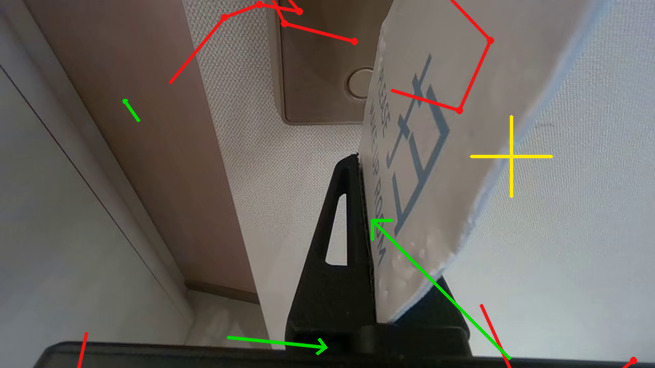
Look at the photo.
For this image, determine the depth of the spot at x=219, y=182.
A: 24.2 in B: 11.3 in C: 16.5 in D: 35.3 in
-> A
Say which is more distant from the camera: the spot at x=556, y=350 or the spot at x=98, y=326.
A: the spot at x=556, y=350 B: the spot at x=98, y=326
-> B
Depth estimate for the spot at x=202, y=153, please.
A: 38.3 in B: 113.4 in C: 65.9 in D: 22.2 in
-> D
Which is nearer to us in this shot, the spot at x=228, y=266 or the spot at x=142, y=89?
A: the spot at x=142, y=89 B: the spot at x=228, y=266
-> A
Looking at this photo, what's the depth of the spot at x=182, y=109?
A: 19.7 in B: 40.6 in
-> A
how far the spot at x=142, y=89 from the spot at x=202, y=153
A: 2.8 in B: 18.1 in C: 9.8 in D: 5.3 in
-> D
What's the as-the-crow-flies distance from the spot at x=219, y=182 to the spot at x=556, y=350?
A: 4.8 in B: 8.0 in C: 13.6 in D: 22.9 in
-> D
